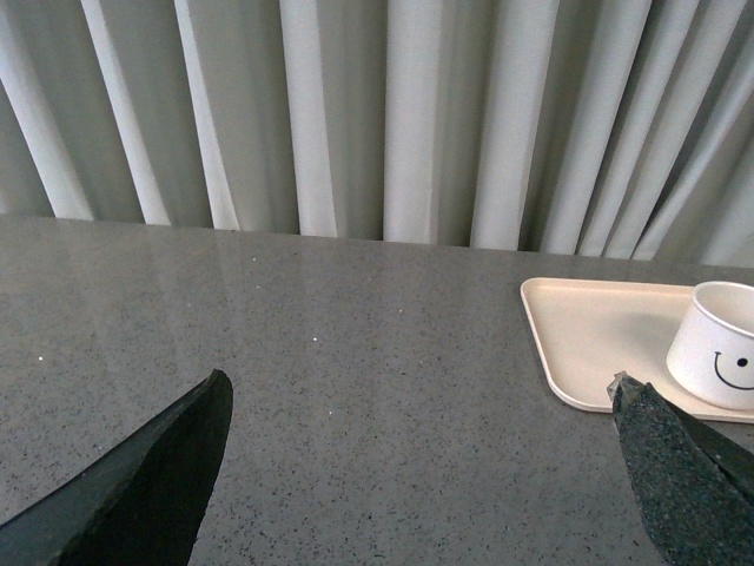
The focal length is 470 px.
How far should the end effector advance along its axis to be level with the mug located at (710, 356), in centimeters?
24.2 cm.
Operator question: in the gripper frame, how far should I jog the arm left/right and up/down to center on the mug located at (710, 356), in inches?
11.1 in to the right and 7.2 in down.
